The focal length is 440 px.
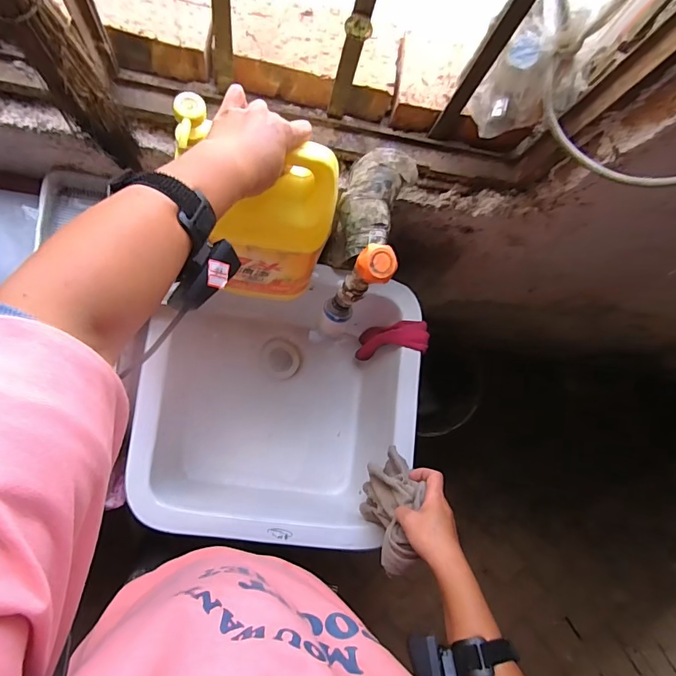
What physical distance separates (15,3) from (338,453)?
759 millimetres

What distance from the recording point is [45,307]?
224 millimetres

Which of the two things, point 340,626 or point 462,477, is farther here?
point 462,477

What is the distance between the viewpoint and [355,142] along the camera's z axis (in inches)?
25.08

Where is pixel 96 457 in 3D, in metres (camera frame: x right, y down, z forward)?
(-0.124, 0.062, 0.208)

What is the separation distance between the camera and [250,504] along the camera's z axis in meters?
0.712

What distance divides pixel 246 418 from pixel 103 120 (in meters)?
0.548

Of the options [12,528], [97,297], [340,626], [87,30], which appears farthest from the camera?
[87,30]

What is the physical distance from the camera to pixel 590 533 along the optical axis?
149.5cm

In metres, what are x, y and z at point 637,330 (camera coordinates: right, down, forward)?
(0.731, -0.002, 1.154)

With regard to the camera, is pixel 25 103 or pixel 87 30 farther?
pixel 25 103

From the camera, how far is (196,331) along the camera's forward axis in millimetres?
825

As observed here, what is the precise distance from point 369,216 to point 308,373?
0.435 m

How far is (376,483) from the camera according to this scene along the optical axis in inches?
25.06

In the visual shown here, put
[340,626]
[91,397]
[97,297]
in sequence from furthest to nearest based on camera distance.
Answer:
[340,626] > [97,297] > [91,397]

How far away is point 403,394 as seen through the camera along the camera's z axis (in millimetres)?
755

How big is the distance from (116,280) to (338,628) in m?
0.305

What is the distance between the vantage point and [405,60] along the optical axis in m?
0.628

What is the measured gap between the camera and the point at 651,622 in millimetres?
1479

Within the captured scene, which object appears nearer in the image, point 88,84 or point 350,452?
point 88,84

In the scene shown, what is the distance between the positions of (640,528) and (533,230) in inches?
54.66

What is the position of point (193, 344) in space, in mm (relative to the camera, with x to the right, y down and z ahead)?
(-281, 21, 824)

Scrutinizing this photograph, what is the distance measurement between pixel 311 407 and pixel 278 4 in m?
0.628
